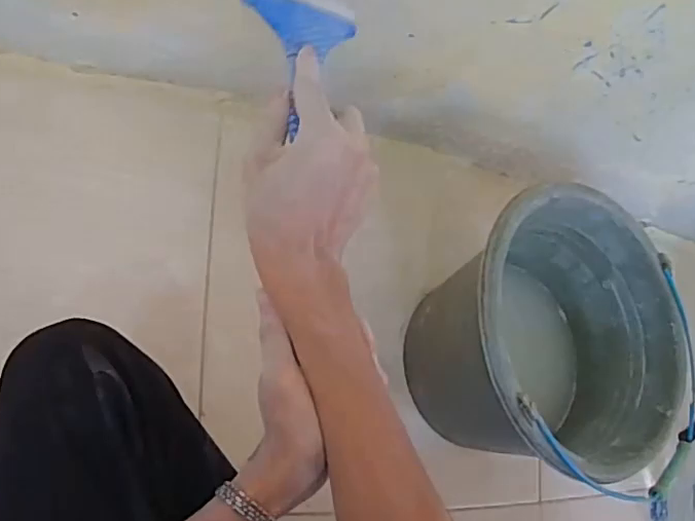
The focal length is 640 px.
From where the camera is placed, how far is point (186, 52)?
568mm

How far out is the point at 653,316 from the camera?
615mm

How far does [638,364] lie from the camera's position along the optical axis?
615 mm

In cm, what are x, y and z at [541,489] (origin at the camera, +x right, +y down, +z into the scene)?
(23.5, 27.2, 69.8)

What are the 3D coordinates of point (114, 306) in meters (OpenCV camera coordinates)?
(-0.197, 0.039, 0.514)

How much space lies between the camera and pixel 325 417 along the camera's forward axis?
1.107ft

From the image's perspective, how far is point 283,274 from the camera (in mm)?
349

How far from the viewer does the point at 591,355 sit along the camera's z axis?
2.191 feet

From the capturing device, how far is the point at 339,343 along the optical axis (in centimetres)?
34.0

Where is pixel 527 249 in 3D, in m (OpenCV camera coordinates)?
(0.190, -0.012, 0.652)

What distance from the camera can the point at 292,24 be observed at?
403 mm

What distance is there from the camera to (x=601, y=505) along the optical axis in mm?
728
